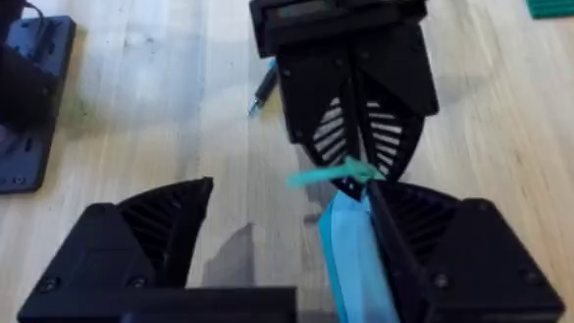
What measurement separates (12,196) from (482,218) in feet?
1.283

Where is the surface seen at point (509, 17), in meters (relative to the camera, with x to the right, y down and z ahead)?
(0.223, -0.145, 0.356)

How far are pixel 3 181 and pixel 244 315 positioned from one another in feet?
1.144

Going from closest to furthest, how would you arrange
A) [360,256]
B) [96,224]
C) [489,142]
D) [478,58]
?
[96,224], [360,256], [489,142], [478,58]

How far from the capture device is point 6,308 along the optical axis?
307 mm

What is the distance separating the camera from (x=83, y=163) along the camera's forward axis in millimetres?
345

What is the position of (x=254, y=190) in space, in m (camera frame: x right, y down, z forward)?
(-0.029, 0.026, 0.320)

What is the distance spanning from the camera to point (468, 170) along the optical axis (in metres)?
0.309

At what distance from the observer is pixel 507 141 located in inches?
12.36

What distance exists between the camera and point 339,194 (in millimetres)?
270

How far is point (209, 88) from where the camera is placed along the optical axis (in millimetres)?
360

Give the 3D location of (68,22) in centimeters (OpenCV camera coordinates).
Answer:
(-24.3, -15.5, 39.4)

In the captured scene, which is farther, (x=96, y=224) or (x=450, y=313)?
(x=96, y=224)

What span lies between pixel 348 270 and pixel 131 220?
0.155 meters

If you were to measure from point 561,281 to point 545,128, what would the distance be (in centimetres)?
12.8

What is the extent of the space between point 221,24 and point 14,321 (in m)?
0.333

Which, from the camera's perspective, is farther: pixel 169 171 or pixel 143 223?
pixel 169 171

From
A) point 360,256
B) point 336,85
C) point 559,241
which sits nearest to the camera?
point 336,85

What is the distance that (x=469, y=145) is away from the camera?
0.316 meters

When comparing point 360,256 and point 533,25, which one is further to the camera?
point 533,25

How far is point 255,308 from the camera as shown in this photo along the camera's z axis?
0.314 ft

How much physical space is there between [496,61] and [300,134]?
0.253m

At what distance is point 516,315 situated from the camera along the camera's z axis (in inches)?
3.93
